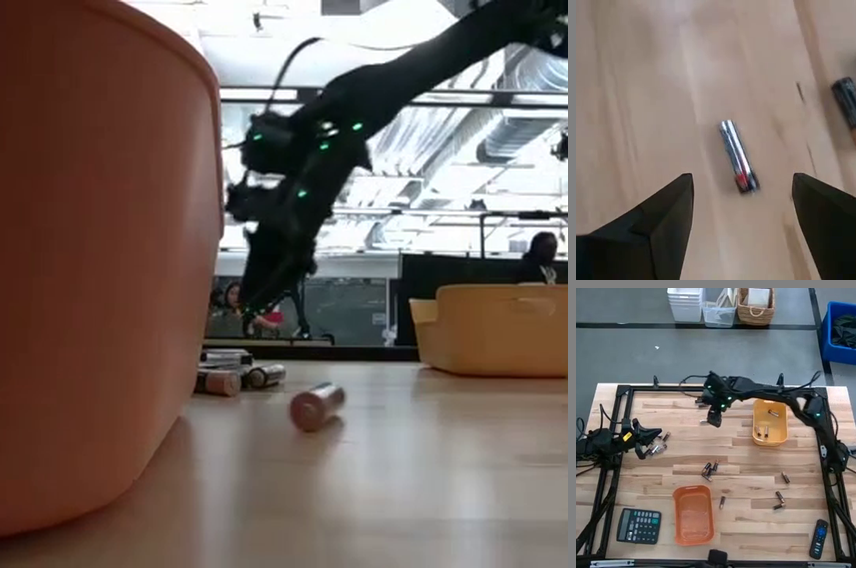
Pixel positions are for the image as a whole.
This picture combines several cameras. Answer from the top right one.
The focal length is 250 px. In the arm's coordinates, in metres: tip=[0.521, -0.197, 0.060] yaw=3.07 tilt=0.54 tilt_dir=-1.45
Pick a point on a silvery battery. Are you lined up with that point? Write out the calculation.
Silvery battery: at (739, 155)
Spot straight below the gripper: (749, 183)
Gap right in the image ≈ -0.005 m
Gap up in the image ≈ 0.018 m
Image right, in the arm's axes = (cos(yaw), sin(yaw)) = (cos(3.07), sin(3.07)) = (-0.997, 0.072)
Image up, in the arm's axes = (-sin(yaw), cos(yaw)) = (-0.072, -0.997)
Move = gap right × image right + gap up × image up = -0.005 × (-0.997, 0.072) + 0.018 × (-0.072, -0.997) = (0.004, -0.018) m
New position = tip + move = (0.521, -0.197) + (0.004, -0.018) = (0.525, -0.215) m
Distance to move = √(0.004² + (-0.018)²) = 0.018 m
Lined up (within 0.02 m)? 0.018 < 0.02, so yes
